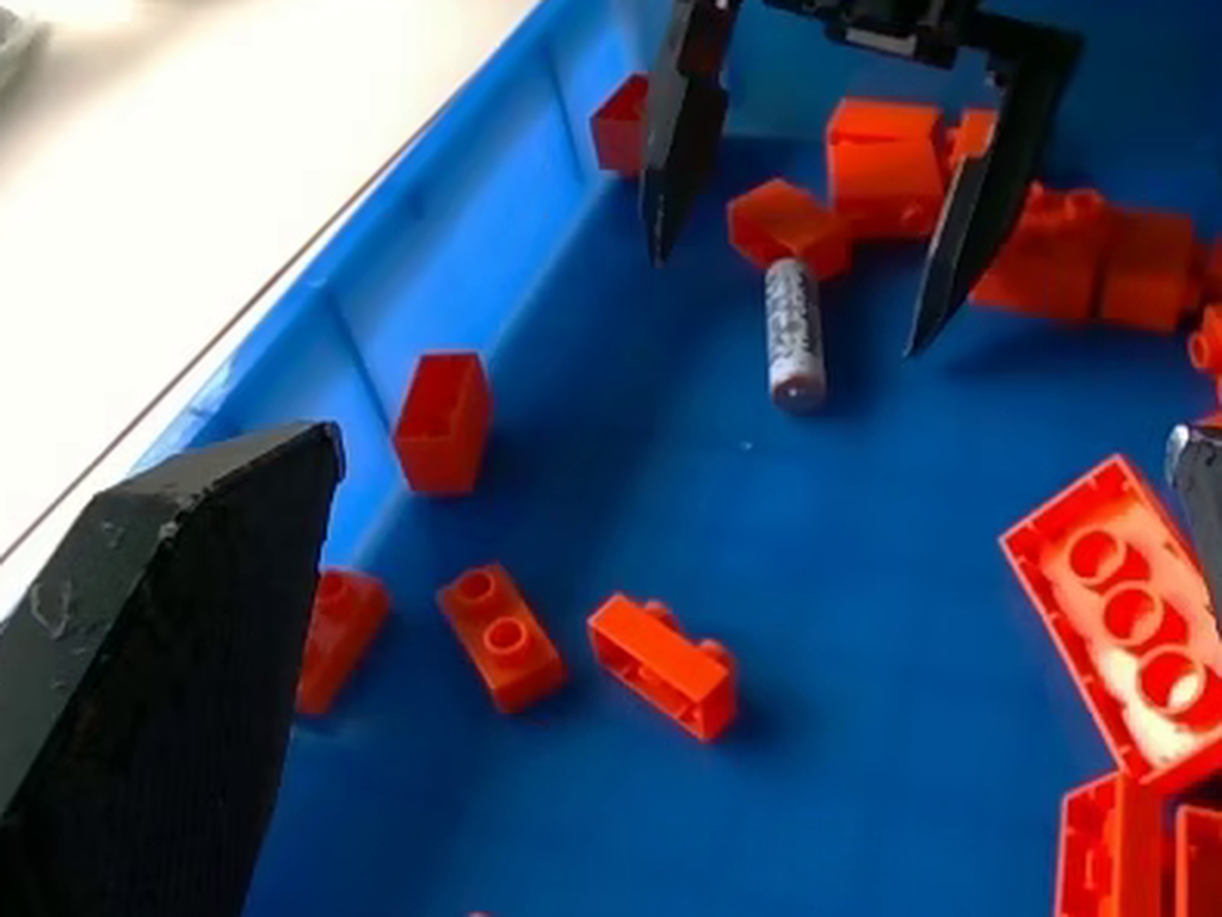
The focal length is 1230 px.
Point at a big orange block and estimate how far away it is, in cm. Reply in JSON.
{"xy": [686, 677], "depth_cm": 22.5}
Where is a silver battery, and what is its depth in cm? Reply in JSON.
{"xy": [794, 350], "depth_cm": 28.6}
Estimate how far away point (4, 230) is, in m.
0.421
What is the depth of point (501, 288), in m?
0.328
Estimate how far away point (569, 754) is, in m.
0.231
